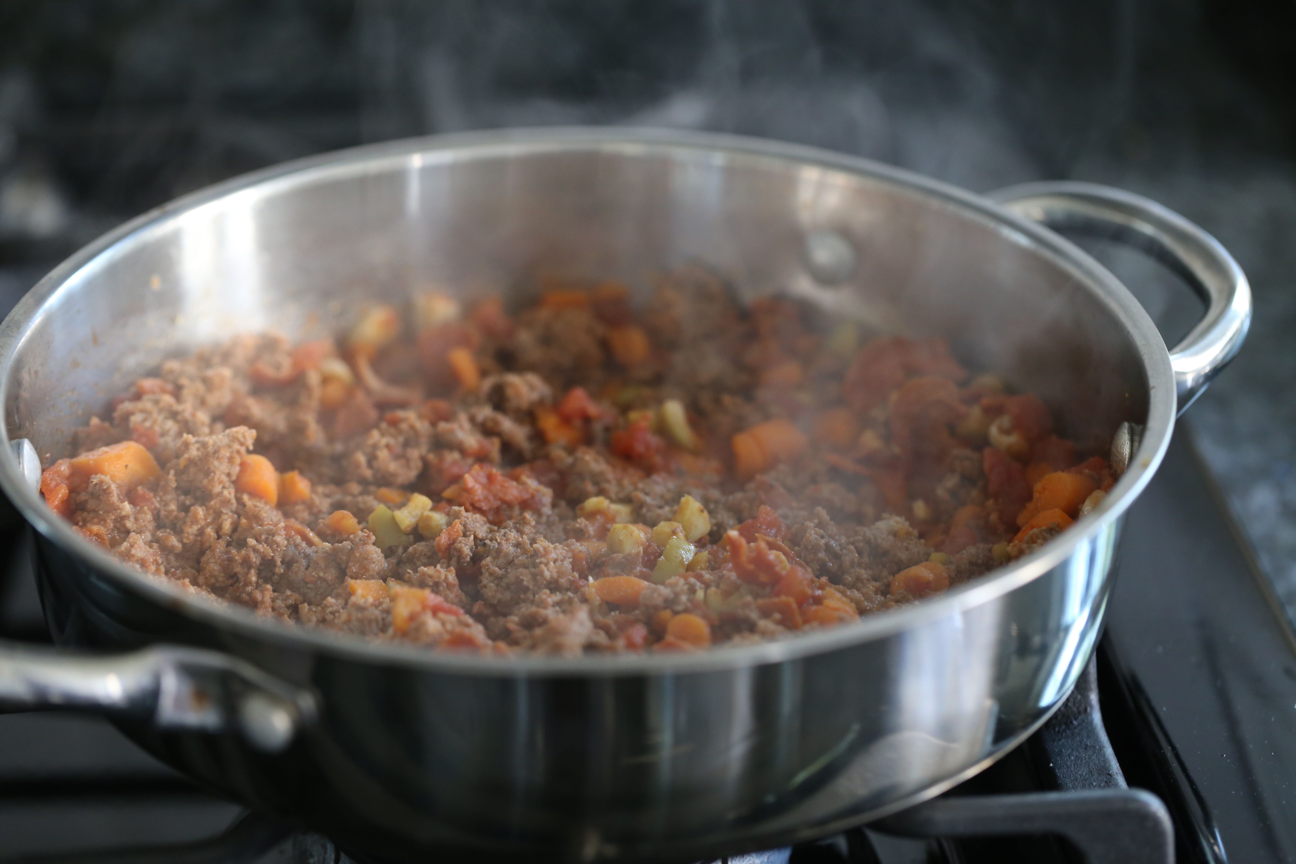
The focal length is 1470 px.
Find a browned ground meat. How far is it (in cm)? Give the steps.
Pixel: (572, 477)
Opposite edges: (43, 485), (1108, 477)
Span in the image = sqrt((1108 - 43)^2 + (485 - 477)^2) = 1065 px
Actual span: about 27.7 cm
Distance = focal length * actual span / span in the image = 1470 * 27.7 / 1065 = 38.2 cm
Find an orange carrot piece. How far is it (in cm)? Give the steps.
Pixel: (115, 465)
Opposite edges: (71, 468), (156, 463)
Span in the image = sqrt((156 - 71)^2 + (468 - 463)^2) = 85 px
Actual span: about 2.1 cm
Distance = focal length * actual span / span in the image = 1470 * 2.1 / 85 = 36.3 cm
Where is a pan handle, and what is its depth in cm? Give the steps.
Pixel: (1167, 250)
Opposite edges: (1027, 183), (1242, 341)
Span in the image = sqrt((1242 - 1027)^2 + (341 - 183)^2) = 267 px
Actual span: about 6.8 cm
Distance = focal length * actual span / span in the image = 1470 * 6.8 / 267 = 37.4 cm
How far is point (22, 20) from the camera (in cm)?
54.5
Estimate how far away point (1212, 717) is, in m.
0.338
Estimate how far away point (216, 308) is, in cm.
41.9
